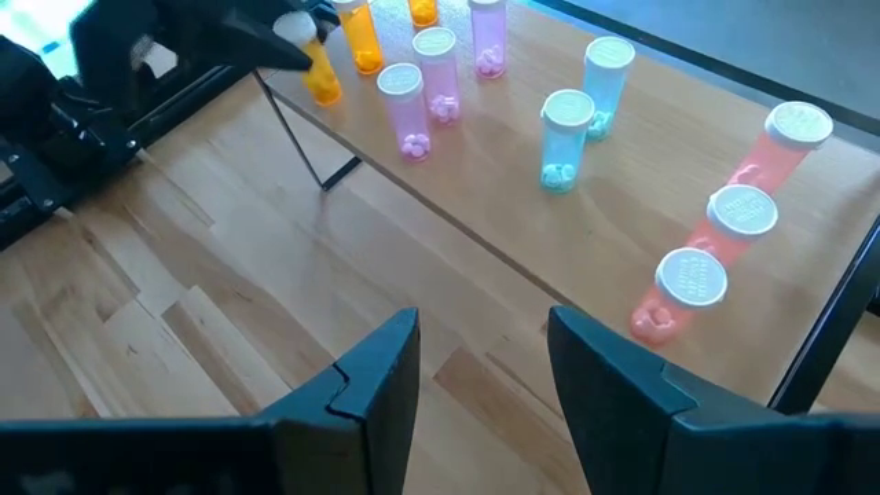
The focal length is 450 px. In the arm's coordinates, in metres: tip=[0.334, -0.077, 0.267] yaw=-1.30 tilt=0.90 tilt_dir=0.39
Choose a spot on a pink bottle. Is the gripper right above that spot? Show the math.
Pink bottle: pixel (799, 124)
Going straight down, the gripper lands at: (515, 452)
Offset right in the image ≈ 0.148 m
Offset up in the image ≈ 0.120 m
Image right, in the arm's axes = (cos(yaw), sin(yaw)) = (cos(-1.30), sin(-1.30)) = (0.267, -0.964)
Image up, in the arm's axes = (-sin(yaw), cos(yaw)) = (0.964, 0.267)
Move = offset right × image right + offset up × image up = 0.148 × (0.267, -0.964) + 0.120 × (0.964, 0.267) = (0.155, -0.111) m
Goal = tip + move = (0.334, -0.077) + (0.155, -0.111) = (0.489, -0.188) m
Length of the move = √(0.155² + (-0.111)²) = 0.191 m
Lined up (within 0.02 m)? 0.191 ≥ 0.02, so no
